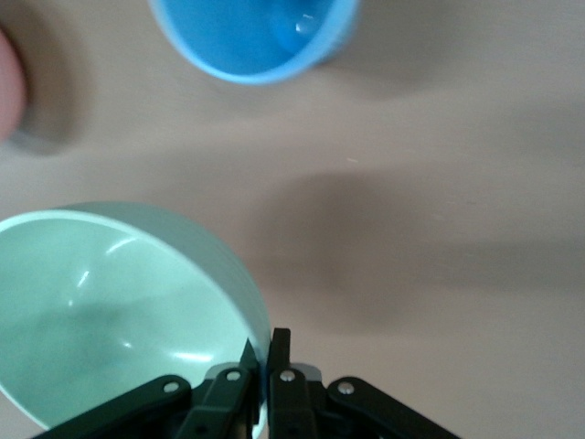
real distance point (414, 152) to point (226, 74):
14.0 cm
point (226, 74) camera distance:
14.5 cm
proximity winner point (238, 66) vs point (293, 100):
point (238, 66)
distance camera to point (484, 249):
24.4 cm
